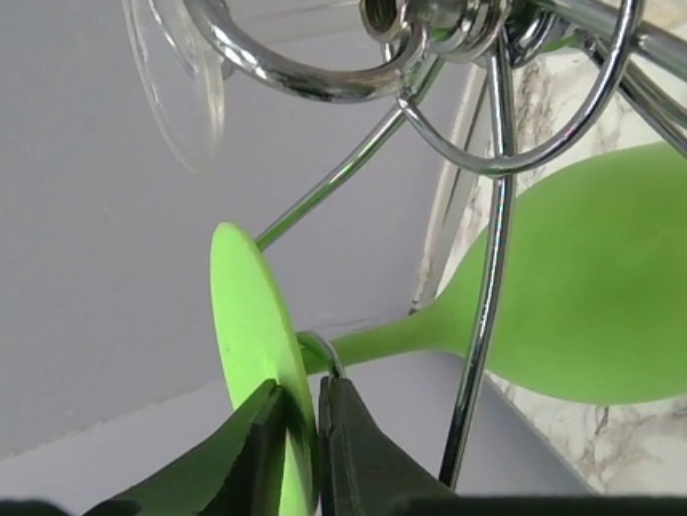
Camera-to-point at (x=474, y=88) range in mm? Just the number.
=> 560
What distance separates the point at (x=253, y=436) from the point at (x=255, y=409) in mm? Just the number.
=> 16
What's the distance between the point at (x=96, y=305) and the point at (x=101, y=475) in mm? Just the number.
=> 150
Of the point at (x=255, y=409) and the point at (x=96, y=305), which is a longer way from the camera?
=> point at (x=96, y=305)
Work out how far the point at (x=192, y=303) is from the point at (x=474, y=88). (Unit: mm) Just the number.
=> 307
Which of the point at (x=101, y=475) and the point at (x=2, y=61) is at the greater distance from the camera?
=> point at (x=101, y=475)
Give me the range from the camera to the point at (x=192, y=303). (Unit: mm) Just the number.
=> 541
